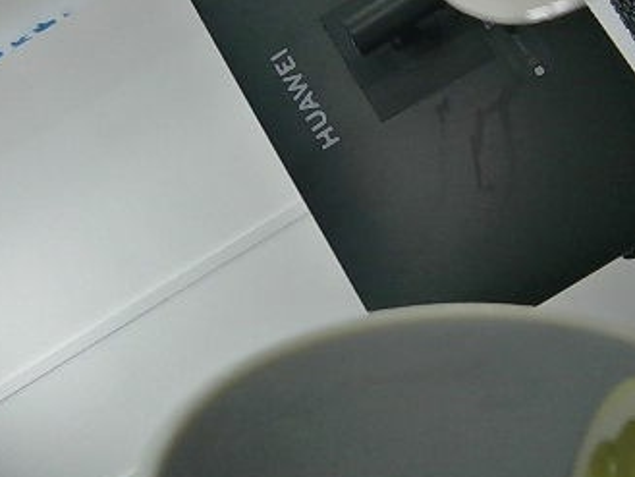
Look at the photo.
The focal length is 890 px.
[INFO] proximity winner the surface at (334, 329) vs the surface at (178, 165): the surface at (334, 329)
[INFO] depth of the surface at (394, 168): 2.6 feet
[INFO] the surface at (83, 356) to the surface at (178, 165) straight line: 2.1 feet
[INFO] the surface at (83, 356) z-depth: 9.0 feet
[INFO] the surface at (134, 373) range from camera: 9.0 feet
[INFO] the surface at (161, 255) observed depth: 8.8 feet
